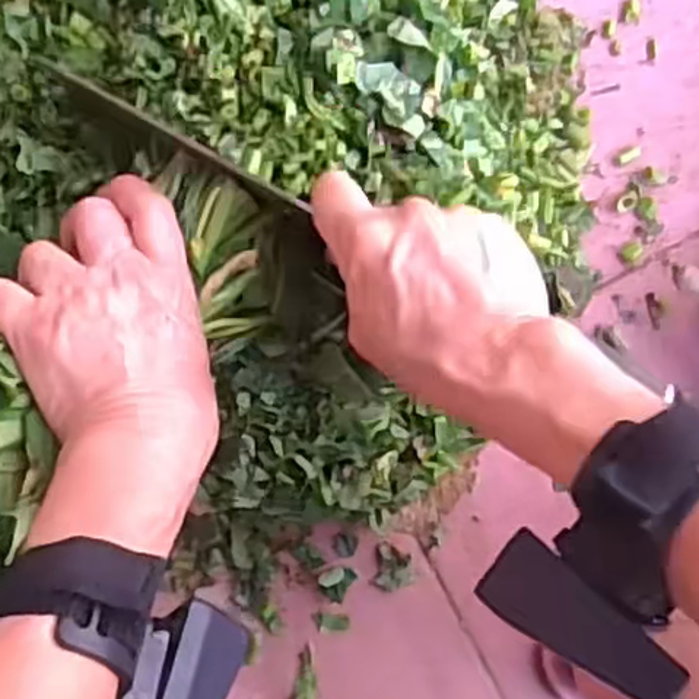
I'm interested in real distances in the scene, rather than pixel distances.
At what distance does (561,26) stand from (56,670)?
1.400 feet

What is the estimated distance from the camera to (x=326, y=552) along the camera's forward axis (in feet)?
1.726

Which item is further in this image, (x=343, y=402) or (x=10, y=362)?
(x=343, y=402)

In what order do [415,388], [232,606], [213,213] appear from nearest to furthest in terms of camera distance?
[415,388] → [213,213] → [232,606]

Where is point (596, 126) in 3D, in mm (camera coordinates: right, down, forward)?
(142, -129, 542)

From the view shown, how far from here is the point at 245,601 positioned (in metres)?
0.520

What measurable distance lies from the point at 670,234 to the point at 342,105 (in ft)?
0.765

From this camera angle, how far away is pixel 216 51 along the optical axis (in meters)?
0.416

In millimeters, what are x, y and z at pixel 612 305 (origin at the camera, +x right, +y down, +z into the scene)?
(151, -25, 543)

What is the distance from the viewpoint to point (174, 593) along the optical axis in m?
0.513

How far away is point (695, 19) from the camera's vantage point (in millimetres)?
551

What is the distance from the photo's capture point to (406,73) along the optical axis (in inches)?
16.43

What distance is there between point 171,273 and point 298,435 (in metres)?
0.098

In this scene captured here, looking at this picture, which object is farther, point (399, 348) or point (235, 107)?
point (235, 107)

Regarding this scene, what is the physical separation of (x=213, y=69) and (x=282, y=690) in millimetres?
330

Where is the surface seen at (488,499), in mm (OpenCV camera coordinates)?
(78, 84, 536)

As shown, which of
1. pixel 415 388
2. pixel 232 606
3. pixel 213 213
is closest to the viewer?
pixel 415 388

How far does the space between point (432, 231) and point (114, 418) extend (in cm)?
13.9

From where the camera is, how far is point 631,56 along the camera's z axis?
0.545 meters

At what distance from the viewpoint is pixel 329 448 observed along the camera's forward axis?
44.1 centimetres

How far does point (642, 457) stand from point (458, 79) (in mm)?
217

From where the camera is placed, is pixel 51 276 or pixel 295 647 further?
pixel 295 647

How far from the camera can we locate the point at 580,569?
316mm
